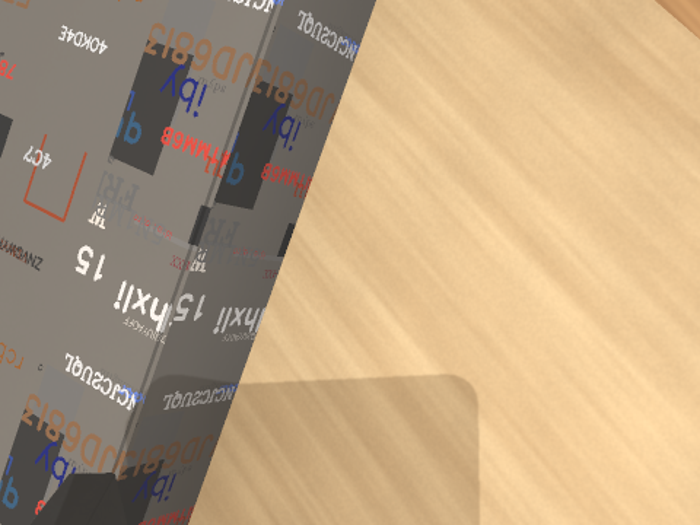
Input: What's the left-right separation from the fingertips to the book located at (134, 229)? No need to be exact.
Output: Left: 58 mm
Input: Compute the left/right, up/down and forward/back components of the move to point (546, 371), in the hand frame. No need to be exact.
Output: Right: 19 mm, then up: 6 mm, then forward: 30 mm
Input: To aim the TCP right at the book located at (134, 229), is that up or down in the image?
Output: Up
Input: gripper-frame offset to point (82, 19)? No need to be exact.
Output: Left: 72 mm, then up: 63 mm, then forward: 72 mm
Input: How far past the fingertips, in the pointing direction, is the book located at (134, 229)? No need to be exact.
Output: 46 mm
